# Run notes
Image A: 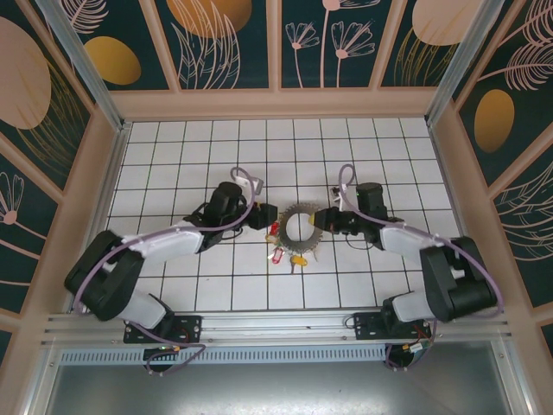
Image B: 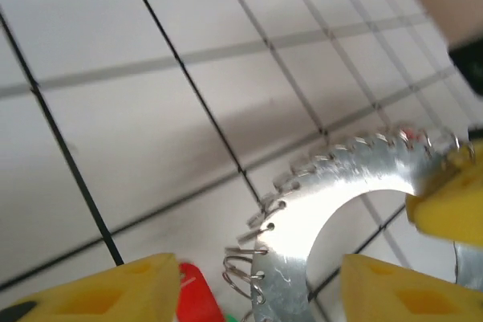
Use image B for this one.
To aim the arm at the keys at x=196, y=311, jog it 1.4 in to the left and 3.4 in down.
